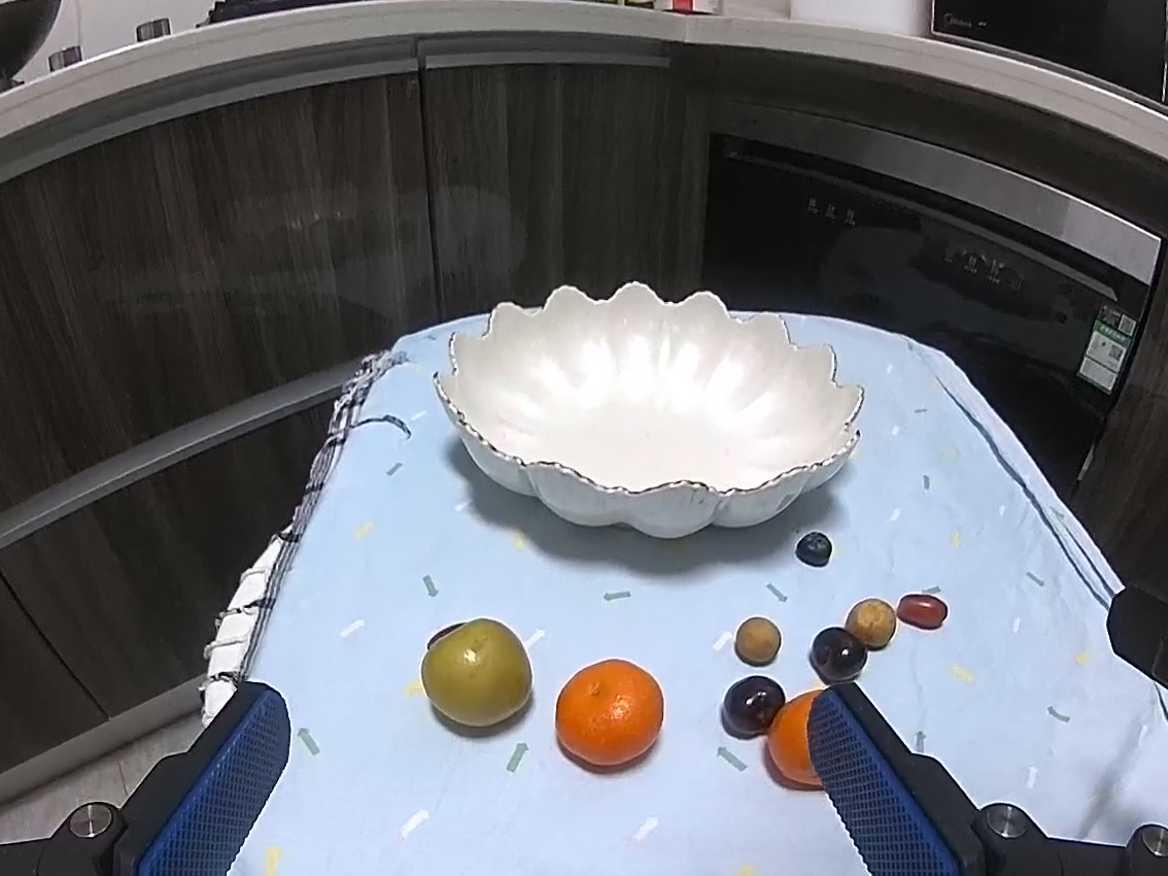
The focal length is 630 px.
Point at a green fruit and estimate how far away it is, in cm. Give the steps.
Pixel: (479, 673)
Edge pixels: (429, 698), (524, 651)
Size in the image = sqrt((524 - 429)^2 + (698 - 651)^2) = 106 px
True size ≈ 4.6 cm
Distance from the camera = focal length * true size / size in the image = 630 * 4.6 / 106 = 27.3 cm
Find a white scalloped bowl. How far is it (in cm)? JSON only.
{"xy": [633, 408], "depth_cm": 48.7}
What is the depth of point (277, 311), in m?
0.59
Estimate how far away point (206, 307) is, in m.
0.54
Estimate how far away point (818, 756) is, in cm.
10.4
